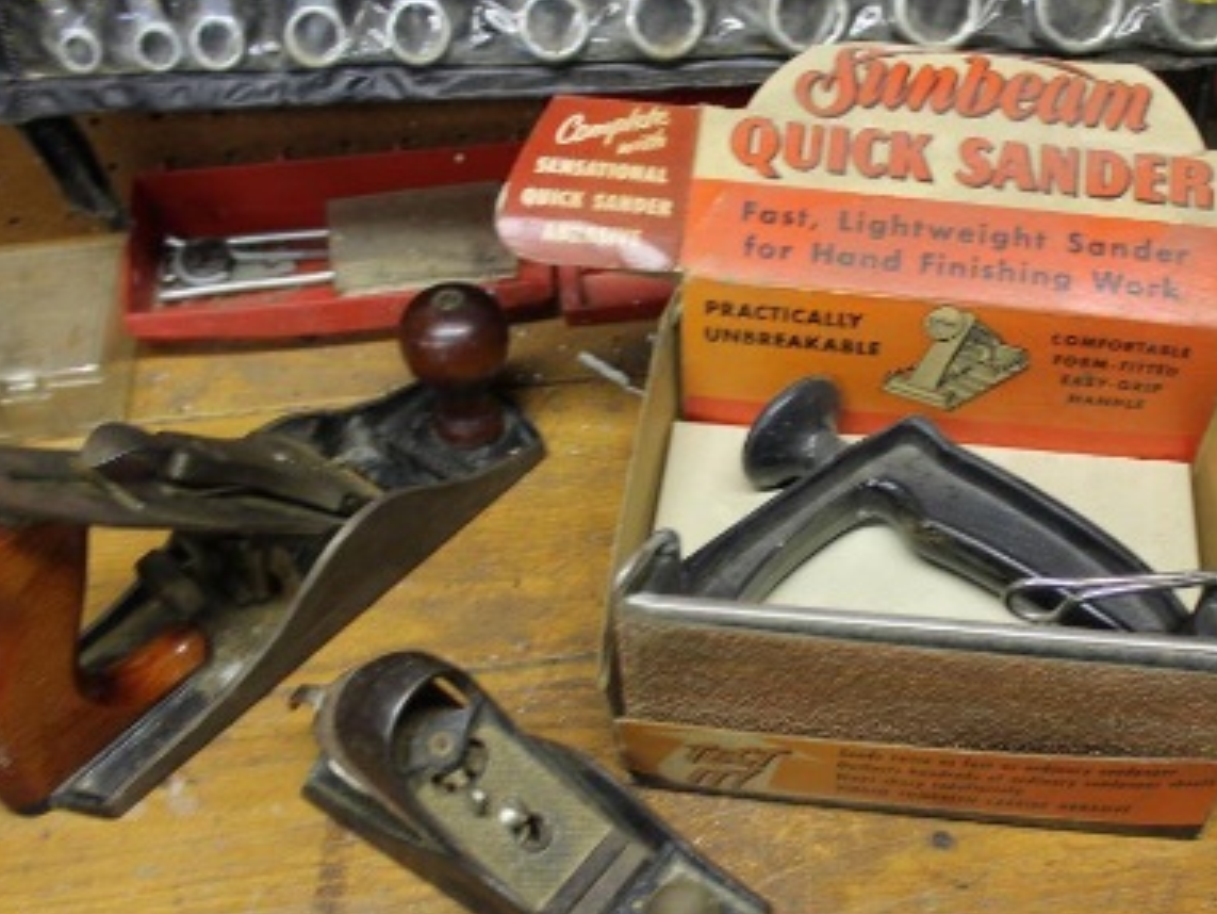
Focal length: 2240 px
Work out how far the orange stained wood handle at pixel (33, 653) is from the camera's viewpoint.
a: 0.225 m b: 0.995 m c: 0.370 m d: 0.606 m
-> d: 0.606 m
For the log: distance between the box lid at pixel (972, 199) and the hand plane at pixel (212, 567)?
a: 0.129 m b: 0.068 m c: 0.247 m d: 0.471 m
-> c: 0.247 m
